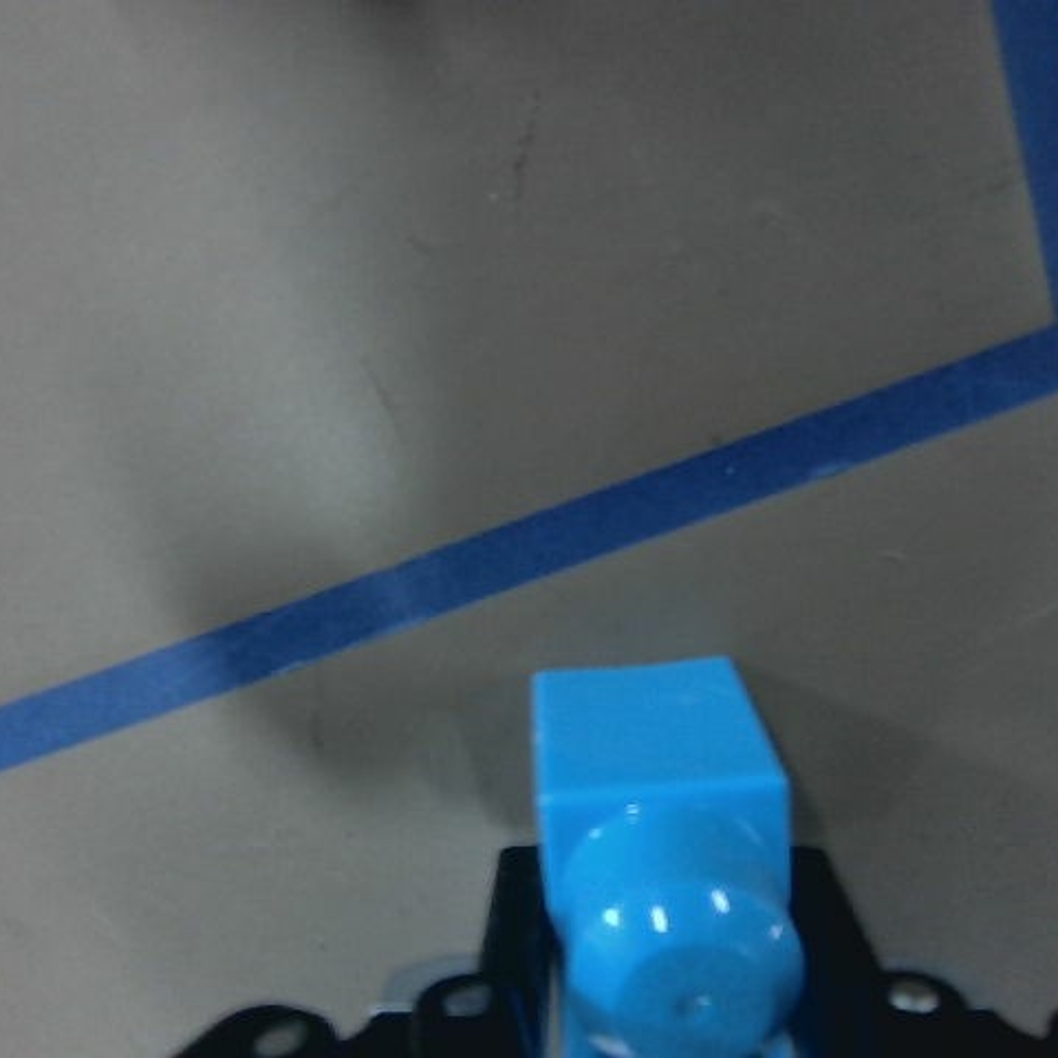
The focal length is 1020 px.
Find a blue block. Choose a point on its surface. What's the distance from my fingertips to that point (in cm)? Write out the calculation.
Where the fingertips would meet: pixel (673, 899), depth ≈ 16.0 cm
Blue block: pixel (664, 787), depth ≈ 12.6 cm
Ahead = object depth - fingertip depth = 12.6 - 16.0 = -3.4 cm
Right of the fingertips ≈ -0.4 cm
Down from the fingertips ≈ -2.6 cm
Total distance = √(ahead² + right² + down²) = √((-3.4)² + (-0.4)² + (-2.6)²) = 4.3 cm
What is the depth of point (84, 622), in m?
0.155
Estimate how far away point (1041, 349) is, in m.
0.150
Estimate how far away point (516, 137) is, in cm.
13.8
